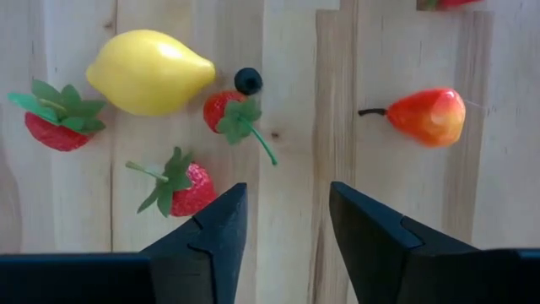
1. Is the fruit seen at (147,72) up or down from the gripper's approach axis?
To aim directly at the fruit seen at (147,72), the end effector must shift, in its own frame, up.
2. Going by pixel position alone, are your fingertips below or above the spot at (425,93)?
The fingertips appear below the spot at (425,93) in the photo.
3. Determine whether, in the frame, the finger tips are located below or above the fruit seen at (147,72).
In the frame, the finger tips are below the fruit seen at (147,72).
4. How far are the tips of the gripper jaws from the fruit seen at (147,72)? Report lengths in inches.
Something like 3.6 inches.
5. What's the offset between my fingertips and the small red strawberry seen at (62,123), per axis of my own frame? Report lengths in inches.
About 4.6 inches left, 0.8 inches up and 1.6 inches forward.
